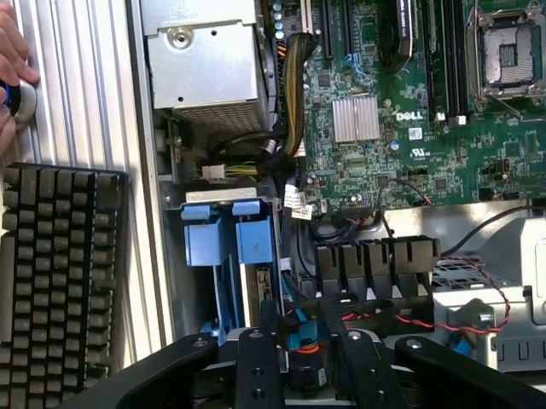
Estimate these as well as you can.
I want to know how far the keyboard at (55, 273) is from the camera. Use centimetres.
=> Looks like 35 centimetres.
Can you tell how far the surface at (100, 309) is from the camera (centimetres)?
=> Around 35 centimetres.
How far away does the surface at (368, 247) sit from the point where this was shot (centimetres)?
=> The depth is 27 centimetres.
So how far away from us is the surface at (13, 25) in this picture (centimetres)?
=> That's 34 centimetres.
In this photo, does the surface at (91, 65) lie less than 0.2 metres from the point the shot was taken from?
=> No.
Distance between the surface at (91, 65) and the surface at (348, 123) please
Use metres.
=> About 0.29 metres, straight-line.
